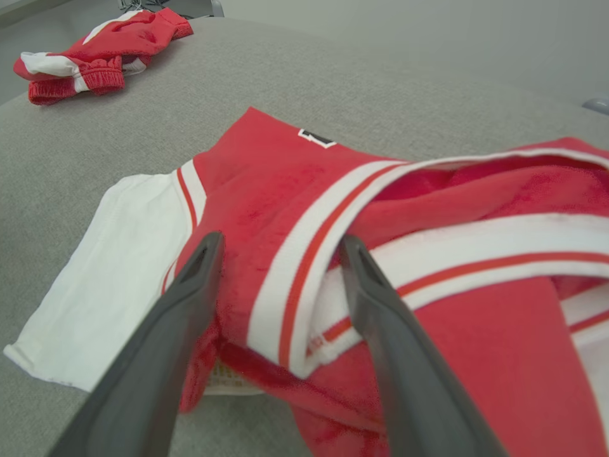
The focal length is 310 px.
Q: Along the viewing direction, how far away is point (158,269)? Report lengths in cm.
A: 17.0 cm from the camera.
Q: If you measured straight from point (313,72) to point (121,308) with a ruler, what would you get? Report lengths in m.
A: They're about 0.267 m apart.
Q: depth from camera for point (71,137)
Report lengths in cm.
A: The camera is 27.4 cm from point (71,137).
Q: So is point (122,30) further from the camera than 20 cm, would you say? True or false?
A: True.
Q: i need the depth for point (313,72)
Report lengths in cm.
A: Its depth is about 30.5 cm.
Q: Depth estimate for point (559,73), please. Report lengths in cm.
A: Around 45.9 cm.
